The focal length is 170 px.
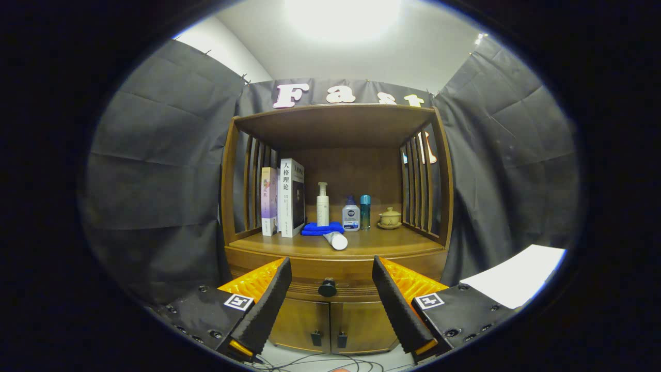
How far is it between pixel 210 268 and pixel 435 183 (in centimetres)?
152.6

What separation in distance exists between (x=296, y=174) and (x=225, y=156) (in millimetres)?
238

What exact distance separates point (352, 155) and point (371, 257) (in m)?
0.50

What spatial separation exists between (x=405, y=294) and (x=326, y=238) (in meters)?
0.38

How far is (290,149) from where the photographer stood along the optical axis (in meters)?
0.69

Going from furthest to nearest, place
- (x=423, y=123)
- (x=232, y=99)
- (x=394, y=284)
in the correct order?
(x=232, y=99), (x=423, y=123), (x=394, y=284)

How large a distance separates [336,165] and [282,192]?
0.30 metres

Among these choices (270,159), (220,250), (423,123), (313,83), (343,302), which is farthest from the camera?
(313,83)

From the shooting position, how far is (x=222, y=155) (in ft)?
2.86

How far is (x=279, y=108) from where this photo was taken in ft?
3.61

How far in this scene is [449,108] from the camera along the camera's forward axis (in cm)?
108.9

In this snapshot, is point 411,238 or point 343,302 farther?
point 411,238

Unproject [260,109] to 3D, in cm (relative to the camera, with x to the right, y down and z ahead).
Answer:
(-55.6, -71.9, 103.3)

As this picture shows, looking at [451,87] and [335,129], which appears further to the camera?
[451,87]

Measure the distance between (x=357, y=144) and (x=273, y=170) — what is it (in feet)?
1.15

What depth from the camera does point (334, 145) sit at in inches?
26.25

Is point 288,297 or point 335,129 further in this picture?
point 335,129

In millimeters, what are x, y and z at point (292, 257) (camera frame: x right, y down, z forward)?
(-91, 159, 330)

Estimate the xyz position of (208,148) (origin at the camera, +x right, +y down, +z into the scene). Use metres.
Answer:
(-0.767, -0.313, 0.781)

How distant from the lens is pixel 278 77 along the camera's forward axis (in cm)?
139.8

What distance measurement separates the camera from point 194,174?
689 millimetres

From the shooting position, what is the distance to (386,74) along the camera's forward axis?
1378mm

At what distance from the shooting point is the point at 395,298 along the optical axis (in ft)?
0.26
